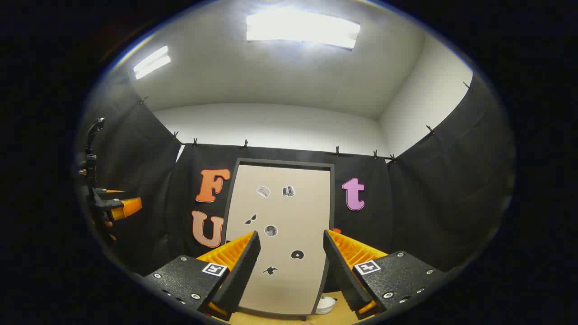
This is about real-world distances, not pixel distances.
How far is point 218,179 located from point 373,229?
122.8 centimetres

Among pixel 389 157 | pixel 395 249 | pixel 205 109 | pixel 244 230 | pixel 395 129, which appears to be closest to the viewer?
pixel 244 230

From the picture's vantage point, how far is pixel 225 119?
190.4 cm

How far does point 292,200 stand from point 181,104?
2.910 meters

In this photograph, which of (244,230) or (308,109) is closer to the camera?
(244,230)

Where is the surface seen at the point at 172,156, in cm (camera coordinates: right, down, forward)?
(-108.7, -9.6, 100.9)

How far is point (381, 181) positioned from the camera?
1.008 meters

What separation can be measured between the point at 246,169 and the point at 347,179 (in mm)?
785

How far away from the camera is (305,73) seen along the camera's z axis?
4.819ft

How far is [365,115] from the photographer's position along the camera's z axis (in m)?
2.022

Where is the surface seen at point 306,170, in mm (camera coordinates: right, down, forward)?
(64, 22, 568)

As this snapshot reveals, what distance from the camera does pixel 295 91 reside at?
5.963ft

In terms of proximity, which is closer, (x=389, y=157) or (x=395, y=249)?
(x=395, y=249)

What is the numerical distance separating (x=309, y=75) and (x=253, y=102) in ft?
3.421

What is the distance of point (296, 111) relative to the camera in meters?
2.037

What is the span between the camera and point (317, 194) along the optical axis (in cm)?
52.1

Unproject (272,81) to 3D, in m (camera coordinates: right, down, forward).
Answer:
(-0.242, -1.313, 1.643)

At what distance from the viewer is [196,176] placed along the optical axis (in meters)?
1.017

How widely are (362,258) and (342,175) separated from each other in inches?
41.61

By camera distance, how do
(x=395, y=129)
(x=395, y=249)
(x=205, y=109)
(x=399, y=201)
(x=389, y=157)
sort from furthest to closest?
(x=205, y=109) → (x=395, y=129) → (x=389, y=157) → (x=399, y=201) → (x=395, y=249)

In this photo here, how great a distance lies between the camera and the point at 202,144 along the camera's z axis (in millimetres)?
1184

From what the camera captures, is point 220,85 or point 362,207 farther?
point 220,85

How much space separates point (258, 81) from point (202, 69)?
2.891ft
